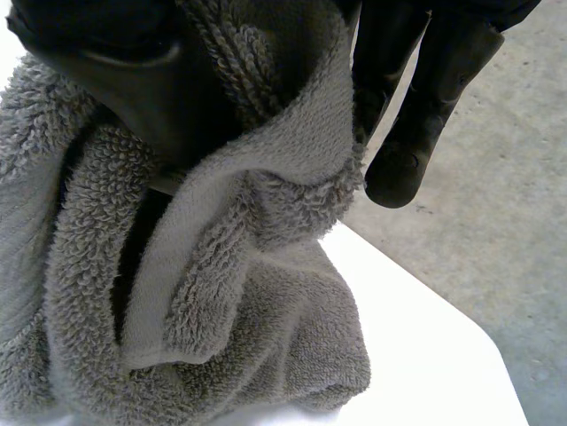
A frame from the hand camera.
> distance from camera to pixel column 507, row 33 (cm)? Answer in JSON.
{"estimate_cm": 50.5}
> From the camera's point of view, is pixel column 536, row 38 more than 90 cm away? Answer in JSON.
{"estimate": false}
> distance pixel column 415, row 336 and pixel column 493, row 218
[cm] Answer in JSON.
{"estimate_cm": 26.2}
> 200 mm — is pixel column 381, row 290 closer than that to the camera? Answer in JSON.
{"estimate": false}
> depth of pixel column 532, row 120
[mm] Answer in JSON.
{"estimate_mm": 518}
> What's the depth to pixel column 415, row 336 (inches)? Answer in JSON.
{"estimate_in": 17.5}
